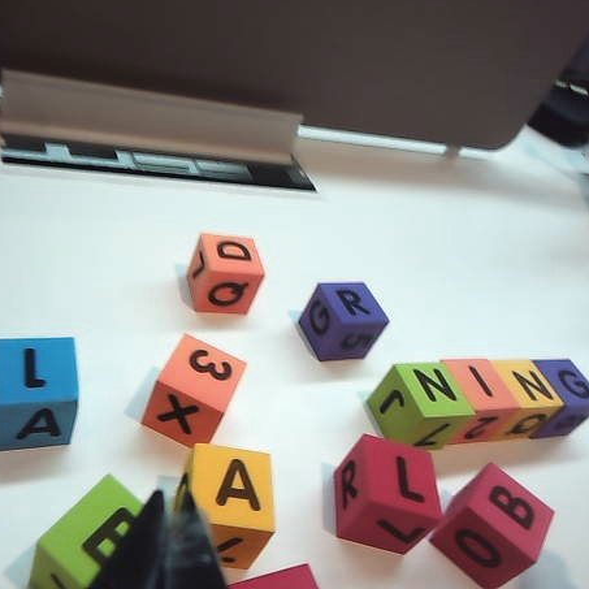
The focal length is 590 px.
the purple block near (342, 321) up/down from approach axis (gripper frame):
189mm down
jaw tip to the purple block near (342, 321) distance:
408mm
